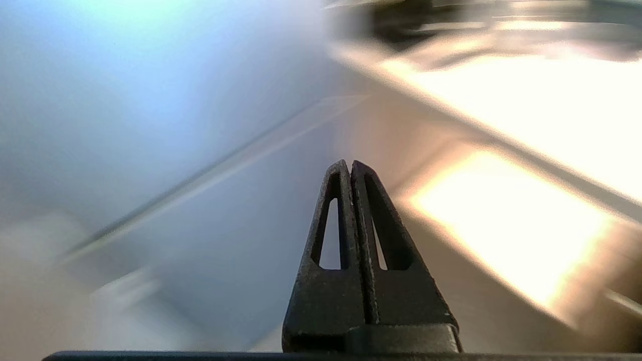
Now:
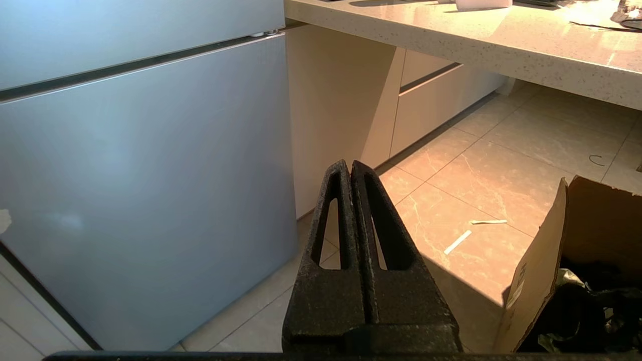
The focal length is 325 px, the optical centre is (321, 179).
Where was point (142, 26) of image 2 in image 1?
[194, 152]
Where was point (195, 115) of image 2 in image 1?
[243, 198]
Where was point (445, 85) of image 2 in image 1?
hidden
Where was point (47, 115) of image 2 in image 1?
[129, 241]
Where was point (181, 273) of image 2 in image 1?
[239, 309]
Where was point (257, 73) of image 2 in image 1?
[294, 148]
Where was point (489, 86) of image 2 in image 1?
hidden
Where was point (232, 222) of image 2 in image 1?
[278, 262]
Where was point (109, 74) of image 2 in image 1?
[170, 193]
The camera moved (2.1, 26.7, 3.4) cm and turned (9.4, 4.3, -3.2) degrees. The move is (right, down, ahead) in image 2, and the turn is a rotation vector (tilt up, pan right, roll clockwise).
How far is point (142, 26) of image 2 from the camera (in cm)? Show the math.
Same point in image 1: (194, 152)
Lens distortion: small
With the camera's turn undone = (194, 152) rotated by (-9.4, -4.3, 3.2) degrees = (166, 197)
Shift in y = 197 - 26 = 171 px
Pixels from centre = 197 - 179 = 18 px
Depth = (focal length · move down - pixels from centre · move ahead) / shift = (325 · 26.7 - 18 · 3.4) / 171 = (8677.5 - 61.2) / 171 = 8616.3 / 171 = 50.4 cm
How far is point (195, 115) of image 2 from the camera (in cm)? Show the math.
Same point in image 1: (243, 198)
Lens distortion: small
With the camera's turn undone = (243, 198) rotated by (-9.4, -4.3, 3.2) degrees = (212, 248)
Shift in y = 248 - 115 = 133 px
Pixels from centre = 248 - 179 = 69 px
Depth = (focal length · move down - pixels from centre · move ahead) / shift = (325 · 26.7 - 69 · 3.4) / 133 = (8677.5 - 234.6) / 133 = 8442.9 / 133 = 63.5 cm
